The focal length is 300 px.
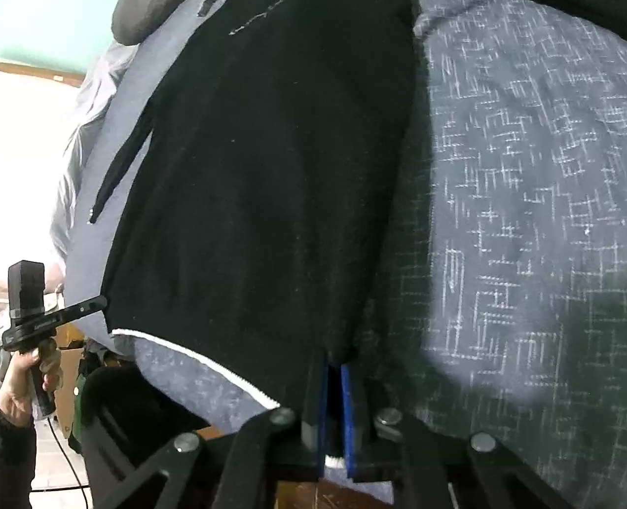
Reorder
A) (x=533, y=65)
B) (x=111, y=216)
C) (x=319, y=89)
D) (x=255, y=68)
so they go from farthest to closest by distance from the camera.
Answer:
(x=111, y=216)
(x=255, y=68)
(x=319, y=89)
(x=533, y=65)

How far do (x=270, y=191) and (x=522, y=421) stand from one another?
8.53 inches

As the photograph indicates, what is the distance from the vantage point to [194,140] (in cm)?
31.7

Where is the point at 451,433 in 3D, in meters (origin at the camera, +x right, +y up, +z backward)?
(0.067, -0.087, -0.119)

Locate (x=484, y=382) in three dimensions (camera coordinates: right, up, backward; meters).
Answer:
(0.080, -0.059, -0.116)

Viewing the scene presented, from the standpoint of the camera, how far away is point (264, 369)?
180mm

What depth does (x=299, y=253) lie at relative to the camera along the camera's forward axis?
0.195 m

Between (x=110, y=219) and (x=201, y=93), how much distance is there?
1.170ft

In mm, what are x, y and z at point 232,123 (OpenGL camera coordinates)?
(-83, 133, -278)

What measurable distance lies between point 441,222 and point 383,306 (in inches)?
2.15

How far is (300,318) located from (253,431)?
11.2 centimetres

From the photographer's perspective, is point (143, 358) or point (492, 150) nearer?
point (492, 150)

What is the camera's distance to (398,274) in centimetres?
15.7

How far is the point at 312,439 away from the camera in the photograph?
0.240 feet

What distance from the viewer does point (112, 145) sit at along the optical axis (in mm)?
695

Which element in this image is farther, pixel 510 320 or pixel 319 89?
pixel 319 89

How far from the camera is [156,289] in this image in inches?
11.57

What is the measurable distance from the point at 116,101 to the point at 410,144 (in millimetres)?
1206

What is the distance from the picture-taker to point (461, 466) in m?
0.057

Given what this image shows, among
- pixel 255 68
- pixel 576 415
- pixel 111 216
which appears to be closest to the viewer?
pixel 576 415

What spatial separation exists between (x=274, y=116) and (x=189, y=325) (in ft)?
0.633

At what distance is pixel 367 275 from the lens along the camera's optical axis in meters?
0.155

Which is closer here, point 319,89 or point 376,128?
point 376,128
